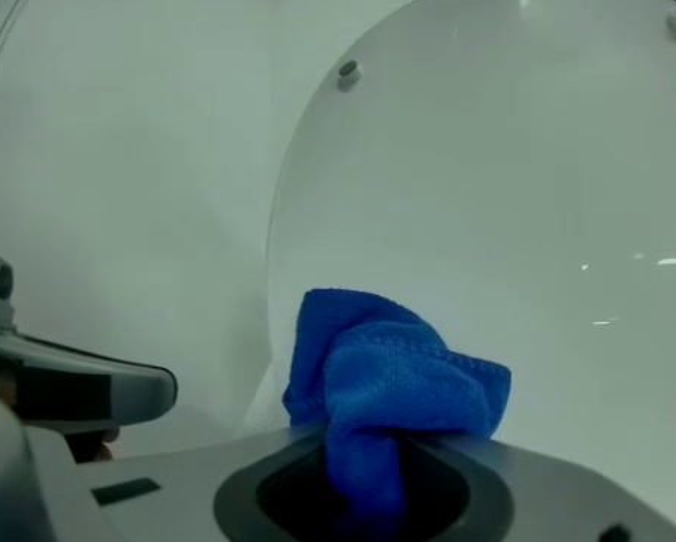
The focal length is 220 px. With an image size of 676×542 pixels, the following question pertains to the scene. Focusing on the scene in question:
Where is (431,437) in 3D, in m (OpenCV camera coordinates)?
(0.035, 0.064, 0.067)

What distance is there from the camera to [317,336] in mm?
118

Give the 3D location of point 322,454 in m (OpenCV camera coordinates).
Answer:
(-0.008, 0.067, 0.067)

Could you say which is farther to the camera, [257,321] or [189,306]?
[257,321]

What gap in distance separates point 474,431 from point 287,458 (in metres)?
0.07

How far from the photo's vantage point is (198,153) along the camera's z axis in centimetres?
47.9

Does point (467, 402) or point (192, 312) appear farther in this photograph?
point (192, 312)

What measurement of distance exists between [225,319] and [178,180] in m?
0.33

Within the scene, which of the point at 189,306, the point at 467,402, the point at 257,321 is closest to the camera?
the point at 467,402

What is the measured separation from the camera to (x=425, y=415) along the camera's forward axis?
7.1 centimetres

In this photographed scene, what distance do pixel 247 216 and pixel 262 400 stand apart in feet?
1.70

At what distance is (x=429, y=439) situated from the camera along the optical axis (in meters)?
0.07

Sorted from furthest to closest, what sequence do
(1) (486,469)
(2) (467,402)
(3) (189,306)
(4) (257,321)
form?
1. (4) (257,321)
2. (3) (189,306)
3. (2) (467,402)
4. (1) (486,469)

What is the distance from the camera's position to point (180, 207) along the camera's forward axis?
17.57 inches

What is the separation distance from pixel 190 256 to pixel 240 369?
0.28 m

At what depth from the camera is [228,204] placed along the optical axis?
1.740ft

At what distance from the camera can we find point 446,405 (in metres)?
0.07

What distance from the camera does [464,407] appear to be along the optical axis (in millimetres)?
71

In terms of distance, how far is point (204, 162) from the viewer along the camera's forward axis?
19.32 inches

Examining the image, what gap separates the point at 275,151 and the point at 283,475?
71.7cm

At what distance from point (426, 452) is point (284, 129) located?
2.399 feet

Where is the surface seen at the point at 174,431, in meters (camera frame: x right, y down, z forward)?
(-0.359, 0.319, 0.354)

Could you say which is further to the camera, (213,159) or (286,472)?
(213,159)
